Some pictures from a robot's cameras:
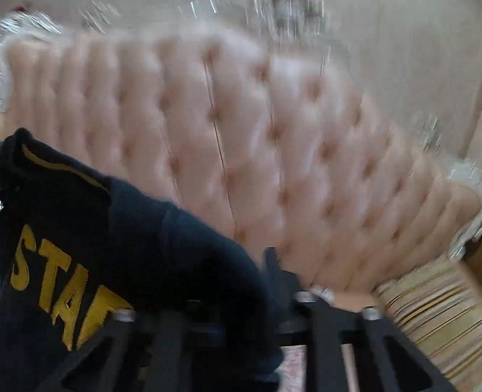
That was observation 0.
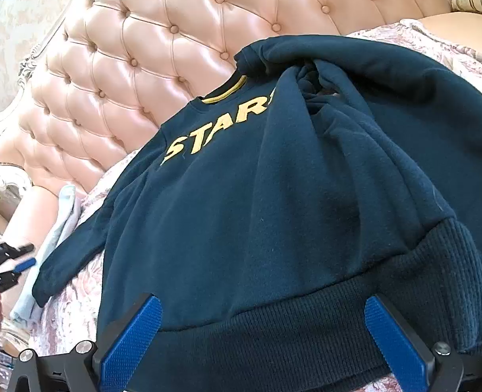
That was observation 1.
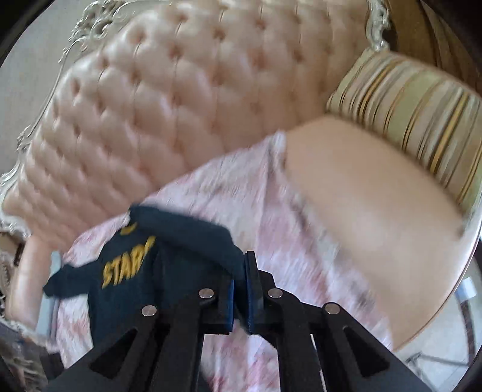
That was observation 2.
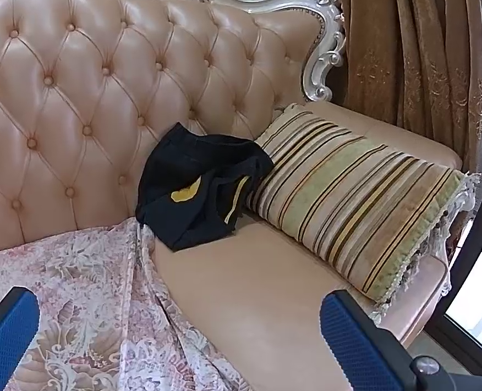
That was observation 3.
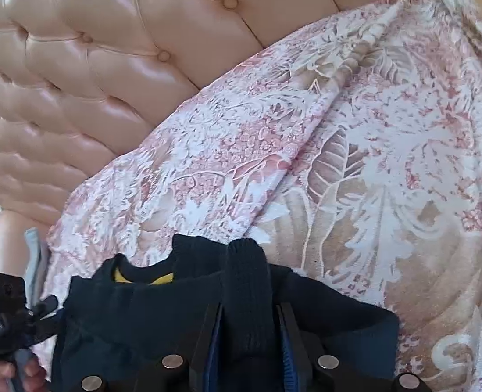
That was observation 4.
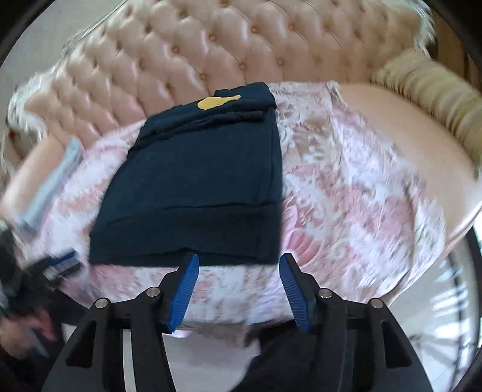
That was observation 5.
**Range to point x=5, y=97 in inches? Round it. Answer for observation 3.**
21 inches.

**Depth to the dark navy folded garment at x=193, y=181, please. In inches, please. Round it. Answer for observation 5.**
9 inches.

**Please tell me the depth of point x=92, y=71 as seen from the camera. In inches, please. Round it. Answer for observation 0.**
17 inches.

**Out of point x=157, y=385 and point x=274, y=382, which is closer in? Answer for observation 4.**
Point x=157, y=385.

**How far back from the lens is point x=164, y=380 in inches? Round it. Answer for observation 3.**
15 inches.

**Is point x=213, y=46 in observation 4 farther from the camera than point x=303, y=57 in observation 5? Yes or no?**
No.

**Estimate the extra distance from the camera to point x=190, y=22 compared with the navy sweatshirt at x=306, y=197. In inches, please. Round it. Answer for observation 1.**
14 inches.

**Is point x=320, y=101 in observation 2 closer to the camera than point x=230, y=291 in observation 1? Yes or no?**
No.

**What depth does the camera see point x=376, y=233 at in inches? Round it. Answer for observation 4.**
5 inches.

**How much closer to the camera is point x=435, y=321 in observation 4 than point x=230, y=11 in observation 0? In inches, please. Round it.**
16 inches.

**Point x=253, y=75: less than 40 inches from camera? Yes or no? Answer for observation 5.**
Yes.

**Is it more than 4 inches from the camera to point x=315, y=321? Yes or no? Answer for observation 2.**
No.

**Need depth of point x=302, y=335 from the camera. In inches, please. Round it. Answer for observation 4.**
3 inches.

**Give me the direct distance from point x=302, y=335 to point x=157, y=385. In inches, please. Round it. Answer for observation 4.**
2 inches.

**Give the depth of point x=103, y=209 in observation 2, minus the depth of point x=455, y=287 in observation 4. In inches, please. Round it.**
20 inches.

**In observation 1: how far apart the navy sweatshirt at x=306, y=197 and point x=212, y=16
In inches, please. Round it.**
21 inches.

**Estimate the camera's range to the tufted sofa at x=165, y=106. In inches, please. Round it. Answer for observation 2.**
17 inches.

